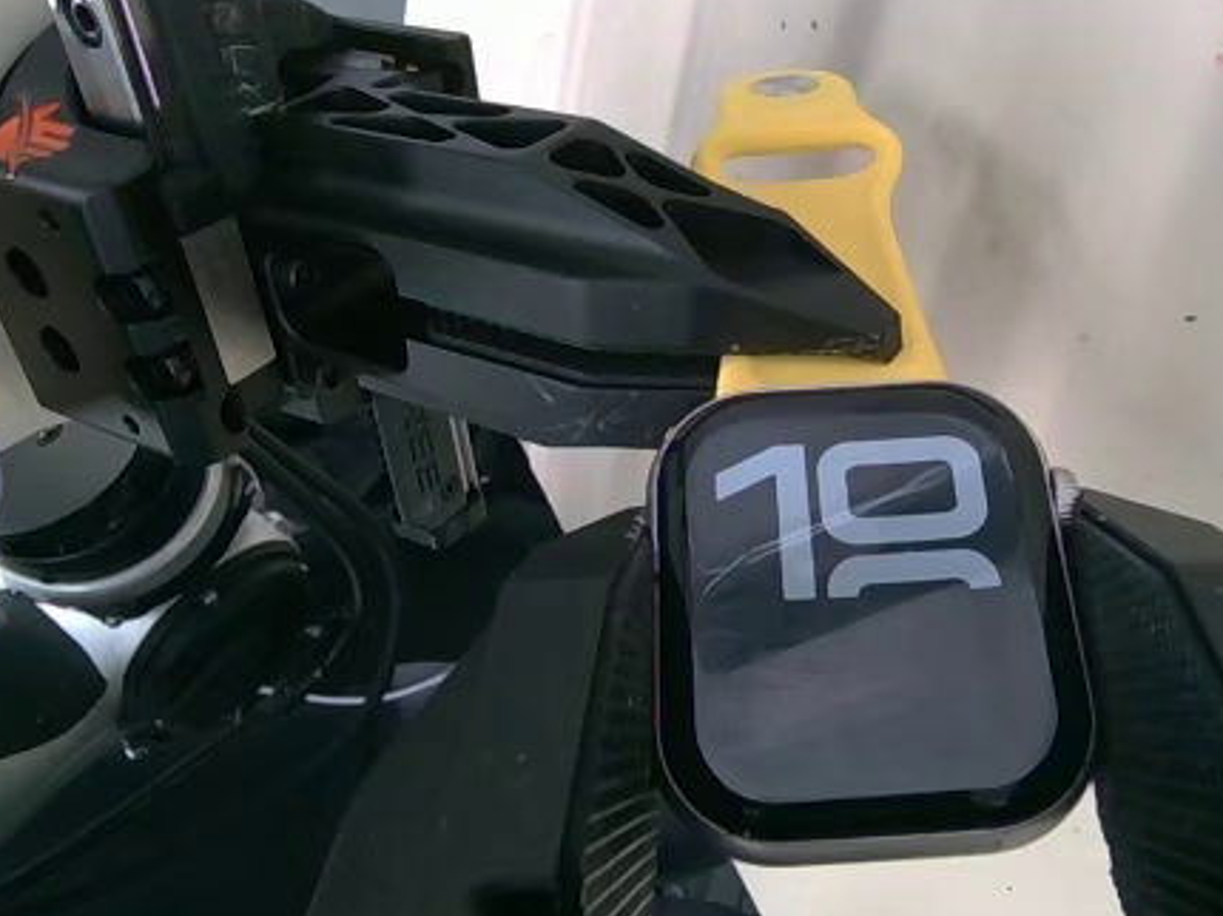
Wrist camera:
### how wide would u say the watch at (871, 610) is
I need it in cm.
My estimate is 3.4 cm.

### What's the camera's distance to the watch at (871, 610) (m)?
About 0.092 m from the camera.

